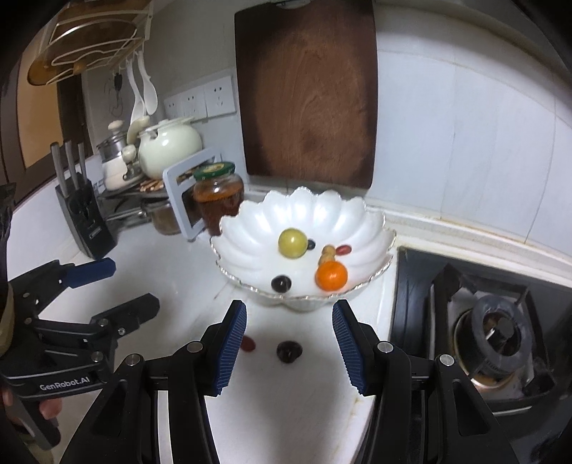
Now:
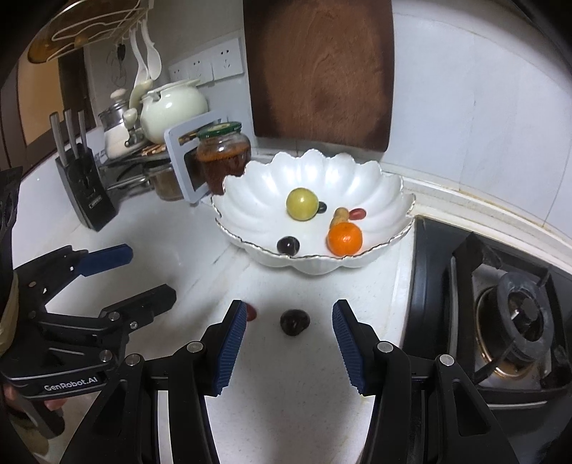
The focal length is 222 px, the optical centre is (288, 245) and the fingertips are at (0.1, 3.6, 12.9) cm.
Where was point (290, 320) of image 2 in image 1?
[286, 349]
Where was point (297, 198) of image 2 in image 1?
[288, 238]
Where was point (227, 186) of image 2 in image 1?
[223, 226]
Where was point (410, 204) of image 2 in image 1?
[391, 240]
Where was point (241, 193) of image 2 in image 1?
[236, 232]
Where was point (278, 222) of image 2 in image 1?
[271, 259]
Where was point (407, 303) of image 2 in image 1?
[389, 331]
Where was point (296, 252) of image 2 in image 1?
[288, 290]
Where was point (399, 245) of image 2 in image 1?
[382, 277]
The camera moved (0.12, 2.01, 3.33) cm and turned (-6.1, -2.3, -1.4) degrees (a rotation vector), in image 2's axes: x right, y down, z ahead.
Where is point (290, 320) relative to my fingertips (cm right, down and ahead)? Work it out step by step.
Same point in image 1: (286, 349)
Lens distortion: small
Corrected for the turn = (286, 349) rotated by (6.1, 2.3, 1.4) degrees = (293, 321)
Disparity in x = 293 − 290 = 3 px, too small to triangulate
Estimated depth ≈ 20.6 cm
Right of the camera ≈ 0.2 cm
Down from the camera ≈ 7.2 cm
Offset = (right, down, depth) − fingertips = (0.2, 7.2, 20.6) − (0.1, 3.6, 12.9) = (0.1, 3.6, 7.7) cm
Between the fingers? no
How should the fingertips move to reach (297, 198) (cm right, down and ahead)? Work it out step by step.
Same point in image 1: (288, 238)
Lens distortion: too large to triangulate
Estimated depth ≈ 31.4 cm
Right of the camera ≈ 1.2 cm
Down from the camera ≈ -6.8 cm
Offset = (right, down, depth) − fingertips = (1.2, -6.8, 31.4) − (0.1, 3.6, 12.9) = (1.1, -10.4, 18.5) cm
Between the fingers? no
